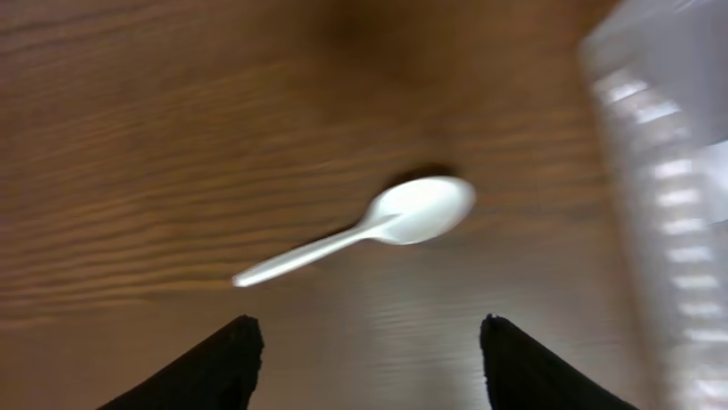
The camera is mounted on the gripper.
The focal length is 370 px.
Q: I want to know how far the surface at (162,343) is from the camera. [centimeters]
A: About 27.6 cm.
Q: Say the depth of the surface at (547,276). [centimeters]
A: Roughly 23.5 cm from the viewpoint.
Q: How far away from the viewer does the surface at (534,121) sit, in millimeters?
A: Roughly 226 mm from the viewpoint.
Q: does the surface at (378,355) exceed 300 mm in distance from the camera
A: No.
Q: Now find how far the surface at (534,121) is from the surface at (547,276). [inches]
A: Around 3.9 in, point to point.
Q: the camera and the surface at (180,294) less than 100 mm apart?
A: No.
